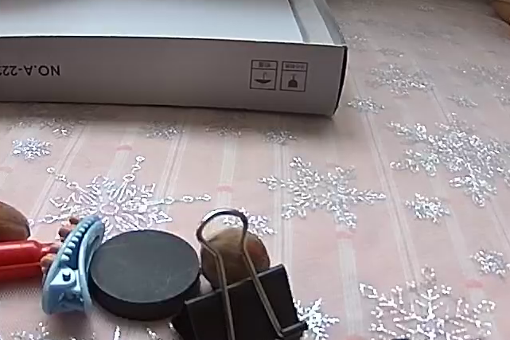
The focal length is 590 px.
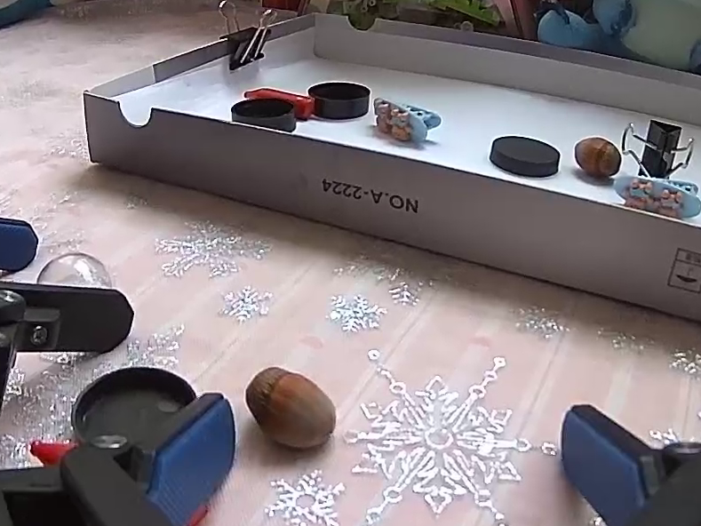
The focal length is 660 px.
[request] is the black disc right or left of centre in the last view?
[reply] right
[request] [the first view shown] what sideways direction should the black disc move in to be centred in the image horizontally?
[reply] right
